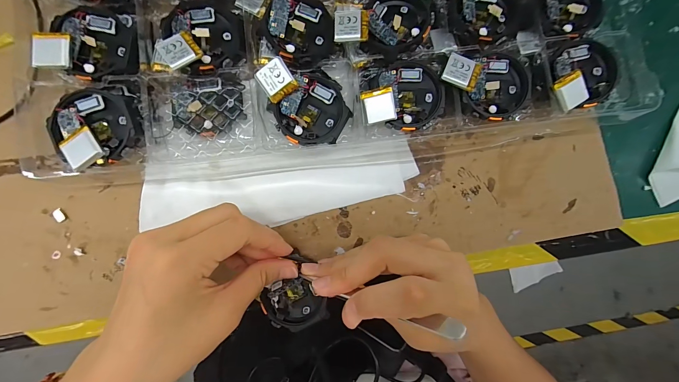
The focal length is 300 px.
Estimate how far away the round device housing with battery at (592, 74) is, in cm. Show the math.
Edges: (584, 38), (584, 107)
Physical size ≈ 5.0 cm
Apparent size = 107 − 38 = 69 px
Distance from the camera = focal length × physical size / apparent size = 300 × 5.0 / 69 = 21.7 cm
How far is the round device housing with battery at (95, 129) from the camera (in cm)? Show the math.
Edges: (46, 129), (143, 129)
Physical size ≈ 6.3 cm
Apparent size = 143 − 46 = 97 px
Distance from the camera = focal length × physical size / apparent size = 300 × 6.3 / 97 = 19.5 cm
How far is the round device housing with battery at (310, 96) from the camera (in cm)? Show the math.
Edges: (266, 108), (350, 108)
Physical size ≈ 5.7 cm
Apparent size = 350 − 266 = 84 px
Distance from the camera = focal length × physical size / apparent size = 300 × 5.7 / 84 = 20.4 cm
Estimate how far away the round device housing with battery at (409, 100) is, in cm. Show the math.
Edges: (361, 95), (444, 95)
Physical size ≈ 5.8 cm
Apparent size = 444 − 361 = 83 px
Distance from the camera = focal length × physical size / apparent size = 300 × 5.8 / 83 = 21.0 cm
